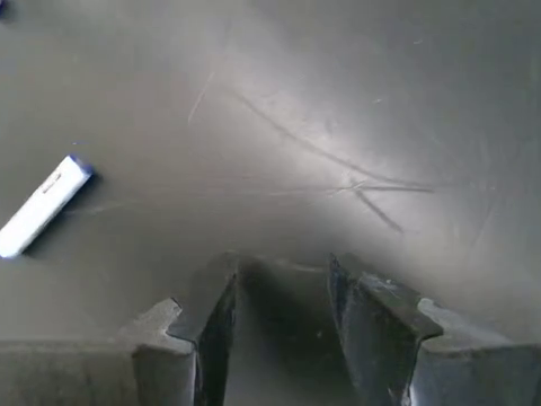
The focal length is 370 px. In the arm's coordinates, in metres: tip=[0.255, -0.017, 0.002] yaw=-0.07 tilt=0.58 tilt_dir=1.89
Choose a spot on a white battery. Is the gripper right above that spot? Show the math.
White battery: pixel (70, 175)
Going straight down, the gripper lands at: (285, 268)
Gap right in the image: about -0.072 m
Gap up in the image: about 0.031 m
Image right, in the arm's axes = (cos(yaw), sin(yaw)) = (cos(-0.07), sin(-0.07)) = (0.998, -0.070)
Image up, in the arm's axes = (-sin(yaw), cos(yaw)) = (0.070, 0.998)
Move = gap right * image right + gap up * image up = -0.072 * (0.998, -0.070) + 0.031 * (0.070, 0.998) = (-0.070, 0.036) m
New position = tip + move = (0.255, -0.017) + (-0.070, 0.036) = (0.185, 0.019) m
Length of the move = sqrt((-0.070)^2 + 0.036^2) = 0.079 m
Lined up (within 0.02 m)? 0.079 >= 0.02, so no
